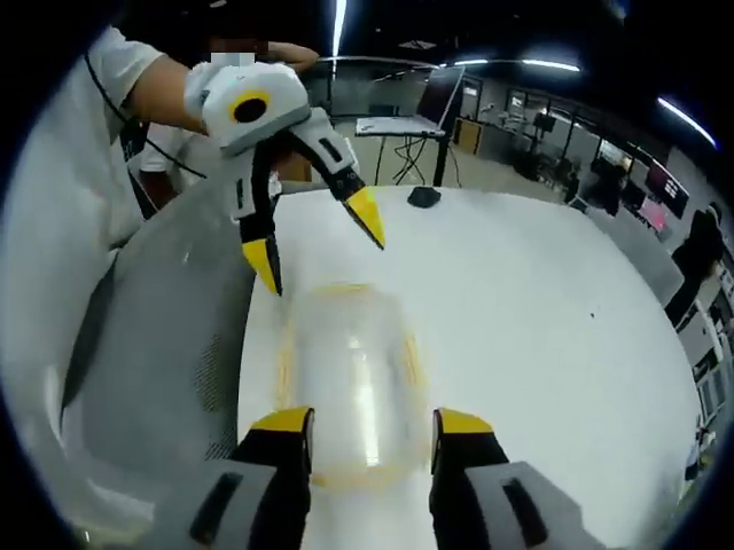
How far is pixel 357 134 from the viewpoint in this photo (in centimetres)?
58.2

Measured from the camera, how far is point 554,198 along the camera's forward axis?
2723 millimetres

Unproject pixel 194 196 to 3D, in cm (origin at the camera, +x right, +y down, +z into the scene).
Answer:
(-26.8, -14.7, 28.0)

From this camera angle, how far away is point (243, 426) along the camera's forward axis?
200 millimetres

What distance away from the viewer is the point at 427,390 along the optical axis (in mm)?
241

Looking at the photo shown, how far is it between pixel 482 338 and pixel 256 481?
30.0 cm

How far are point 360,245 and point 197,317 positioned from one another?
282 millimetres

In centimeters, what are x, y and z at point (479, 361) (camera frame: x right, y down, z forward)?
(13.6, 8.5, 26.4)

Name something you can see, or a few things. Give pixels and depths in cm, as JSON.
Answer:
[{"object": "white table", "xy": [528, 309], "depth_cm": 32.3}]

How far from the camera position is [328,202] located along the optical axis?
52.9 cm

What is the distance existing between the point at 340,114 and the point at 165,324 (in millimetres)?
5608

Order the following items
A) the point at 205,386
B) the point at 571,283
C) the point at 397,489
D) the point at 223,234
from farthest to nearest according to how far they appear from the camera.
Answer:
1. the point at 571,283
2. the point at 223,234
3. the point at 205,386
4. the point at 397,489

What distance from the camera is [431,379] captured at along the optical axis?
0.249 metres

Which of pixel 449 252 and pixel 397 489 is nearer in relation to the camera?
pixel 397 489

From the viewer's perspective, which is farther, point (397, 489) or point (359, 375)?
point (359, 375)

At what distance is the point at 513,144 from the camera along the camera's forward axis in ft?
11.299

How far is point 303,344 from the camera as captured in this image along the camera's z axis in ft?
0.907

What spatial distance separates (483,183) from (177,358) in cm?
322.0
